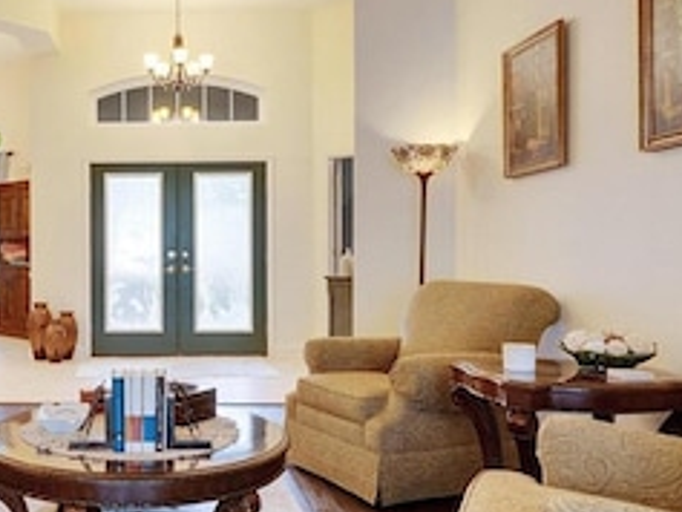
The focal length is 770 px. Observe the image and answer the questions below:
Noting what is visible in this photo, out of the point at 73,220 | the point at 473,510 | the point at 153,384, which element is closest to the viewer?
the point at 473,510

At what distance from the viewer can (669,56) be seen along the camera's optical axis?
324 cm

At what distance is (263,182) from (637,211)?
5.07 meters

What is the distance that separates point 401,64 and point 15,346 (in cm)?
554

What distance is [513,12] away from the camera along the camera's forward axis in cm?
452

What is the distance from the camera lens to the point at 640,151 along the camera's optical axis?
3.45m

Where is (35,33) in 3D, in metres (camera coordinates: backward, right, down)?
(-6.74, -2.89, -2.12)

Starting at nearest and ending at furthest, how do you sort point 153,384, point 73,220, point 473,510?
point 473,510 → point 153,384 → point 73,220

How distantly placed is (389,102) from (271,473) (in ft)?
11.3

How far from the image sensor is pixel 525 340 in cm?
401

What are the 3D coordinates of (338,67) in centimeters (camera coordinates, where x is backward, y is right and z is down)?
(-792, -11, -190)

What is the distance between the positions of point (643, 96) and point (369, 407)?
1688 millimetres

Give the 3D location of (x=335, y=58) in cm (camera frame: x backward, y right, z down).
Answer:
(-792, -14, -199)

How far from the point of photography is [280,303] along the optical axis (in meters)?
8.11

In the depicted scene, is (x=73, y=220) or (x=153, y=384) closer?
(x=153, y=384)

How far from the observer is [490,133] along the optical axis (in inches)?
194

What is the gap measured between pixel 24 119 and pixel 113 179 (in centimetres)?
166

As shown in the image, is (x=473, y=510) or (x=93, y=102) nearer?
(x=473, y=510)

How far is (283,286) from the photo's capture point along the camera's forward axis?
26.6ft

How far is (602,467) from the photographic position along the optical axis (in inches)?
93.2

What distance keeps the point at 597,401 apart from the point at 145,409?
5.04 ft

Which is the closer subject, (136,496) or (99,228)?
(136,496)

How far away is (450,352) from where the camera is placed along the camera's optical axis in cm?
403
